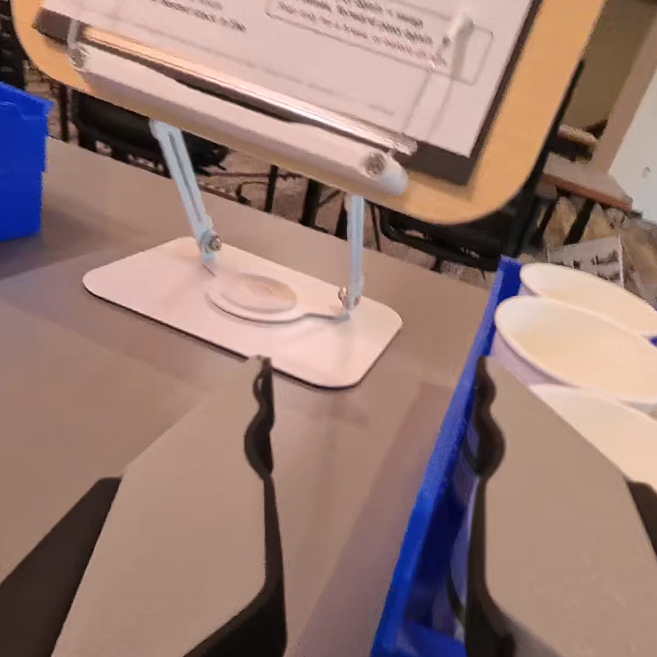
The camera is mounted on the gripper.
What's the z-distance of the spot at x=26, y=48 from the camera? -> 15.7 in
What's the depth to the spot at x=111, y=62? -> 14.0 in
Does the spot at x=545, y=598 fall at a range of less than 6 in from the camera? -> yep
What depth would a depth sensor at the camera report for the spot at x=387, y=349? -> 17.8 in
